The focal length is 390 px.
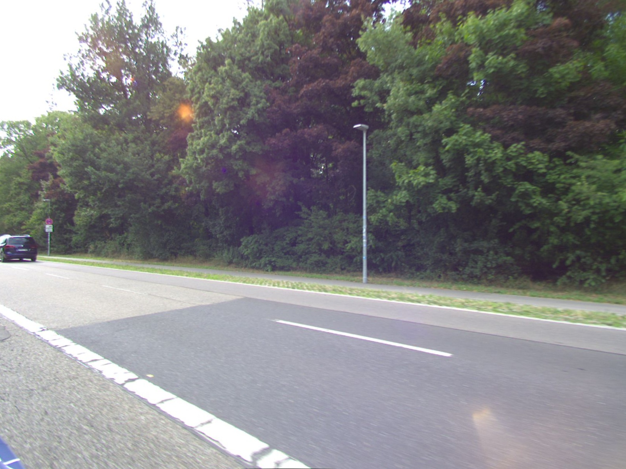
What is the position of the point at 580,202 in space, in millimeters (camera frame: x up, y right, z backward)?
(866, 7441, -11354)

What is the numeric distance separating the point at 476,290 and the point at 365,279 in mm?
3577

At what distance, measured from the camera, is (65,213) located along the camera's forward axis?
1483 inches

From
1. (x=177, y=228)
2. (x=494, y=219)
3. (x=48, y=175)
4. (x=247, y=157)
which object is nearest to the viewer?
(x=494, y=219)

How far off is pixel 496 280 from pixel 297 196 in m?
11.2

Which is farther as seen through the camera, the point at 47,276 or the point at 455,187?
the point at 47,276

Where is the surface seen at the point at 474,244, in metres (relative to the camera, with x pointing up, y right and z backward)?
(-0.33, 5.37, -13.41)

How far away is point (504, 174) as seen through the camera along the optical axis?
36.6ft

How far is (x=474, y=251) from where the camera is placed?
1345 centimetres

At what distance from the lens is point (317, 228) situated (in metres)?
18.3

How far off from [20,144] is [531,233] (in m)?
61.9

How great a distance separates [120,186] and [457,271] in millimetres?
24896

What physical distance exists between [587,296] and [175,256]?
2797 centimetres

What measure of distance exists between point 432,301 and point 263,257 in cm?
1212

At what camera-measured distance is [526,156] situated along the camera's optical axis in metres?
11.1

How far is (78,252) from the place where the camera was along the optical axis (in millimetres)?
37443

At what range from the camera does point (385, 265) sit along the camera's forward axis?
52.2 ft

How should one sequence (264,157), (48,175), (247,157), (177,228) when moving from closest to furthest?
(247,157), (264,157), (177,228), (48,175)

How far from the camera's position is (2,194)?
4733cm

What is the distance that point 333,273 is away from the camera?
1710 cm

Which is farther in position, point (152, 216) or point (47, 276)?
point (152, 216)

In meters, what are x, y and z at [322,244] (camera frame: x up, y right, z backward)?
(-0.44, 0.43, -17.62)
